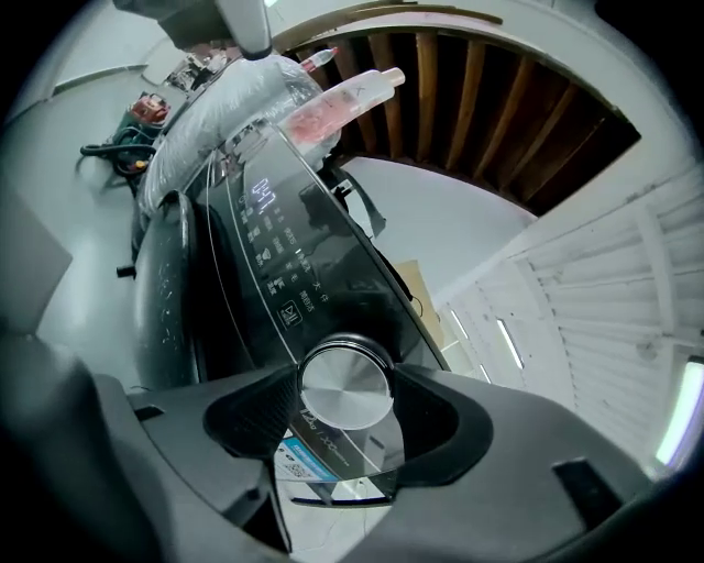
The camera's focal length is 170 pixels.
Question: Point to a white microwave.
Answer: This image doesn't seem to have a white microwave in it.

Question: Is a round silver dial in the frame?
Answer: yep

